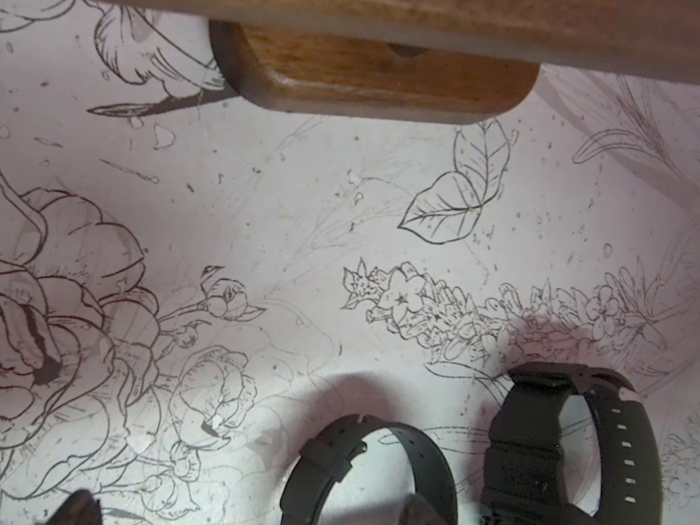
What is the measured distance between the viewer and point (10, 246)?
125 millimetres

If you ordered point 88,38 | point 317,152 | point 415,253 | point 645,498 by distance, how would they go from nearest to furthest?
point 88,38
point 317,152
point 415,253
point 645,498

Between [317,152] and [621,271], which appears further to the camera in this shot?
[621,271]

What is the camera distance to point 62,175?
0.132 metres

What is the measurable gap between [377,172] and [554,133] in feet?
0.306

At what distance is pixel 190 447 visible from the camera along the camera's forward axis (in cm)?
15.3

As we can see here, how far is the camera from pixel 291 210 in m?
0.171

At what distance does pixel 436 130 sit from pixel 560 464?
0.122m

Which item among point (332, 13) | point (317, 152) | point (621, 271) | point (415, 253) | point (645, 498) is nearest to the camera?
point (332, 13)

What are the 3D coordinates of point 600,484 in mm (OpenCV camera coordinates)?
(109, 94, 250)

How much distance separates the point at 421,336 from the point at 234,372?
0.077m

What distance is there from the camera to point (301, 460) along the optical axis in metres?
0.166

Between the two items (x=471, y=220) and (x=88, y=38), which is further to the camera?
(x=471, y=220)

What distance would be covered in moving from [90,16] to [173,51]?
2.7 centimetres

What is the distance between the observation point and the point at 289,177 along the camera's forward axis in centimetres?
17.1

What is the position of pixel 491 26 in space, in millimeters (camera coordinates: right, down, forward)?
(28, -47, 109)

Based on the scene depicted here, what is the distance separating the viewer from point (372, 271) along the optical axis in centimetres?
18.9

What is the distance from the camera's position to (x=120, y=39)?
141 mm

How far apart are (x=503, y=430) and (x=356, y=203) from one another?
0.099 metres

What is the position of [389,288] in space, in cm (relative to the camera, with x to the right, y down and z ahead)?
(1.3, 0.9, 19.2)

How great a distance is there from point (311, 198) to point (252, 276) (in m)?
0.035

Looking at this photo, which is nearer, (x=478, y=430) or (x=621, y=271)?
(x=478, y=430)

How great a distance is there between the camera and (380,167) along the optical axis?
0.625 feet
